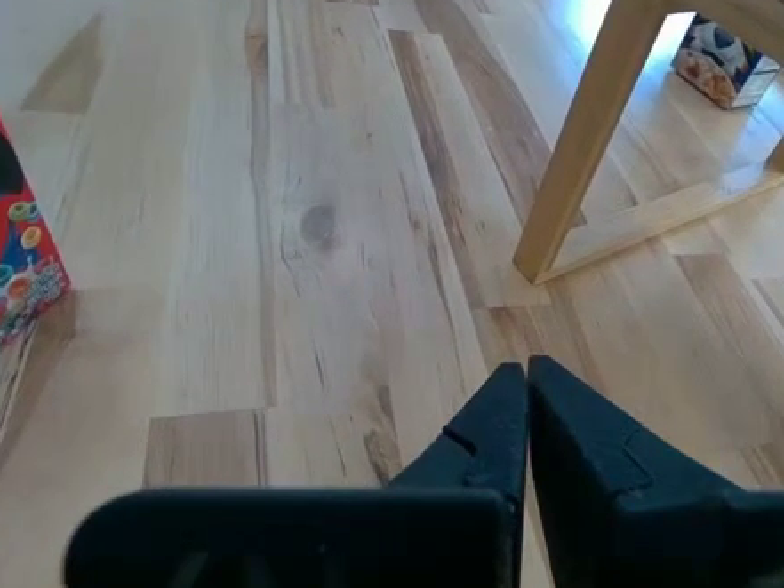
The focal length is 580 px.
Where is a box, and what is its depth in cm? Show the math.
Pixel: (726, 68)
Edge pixels: (683, 42), (762, 93)
Apparent size = sqrt((762 - 683)^2 + (93 - 42)^2) = 94 px
Physical size: about 8.0 cm
Depth = focal length * physical size / apparent size = 580 * 8.0 / 94 = 49.4 cm
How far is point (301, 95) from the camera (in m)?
0.365
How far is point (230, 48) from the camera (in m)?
0.383
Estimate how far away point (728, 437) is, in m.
0.261
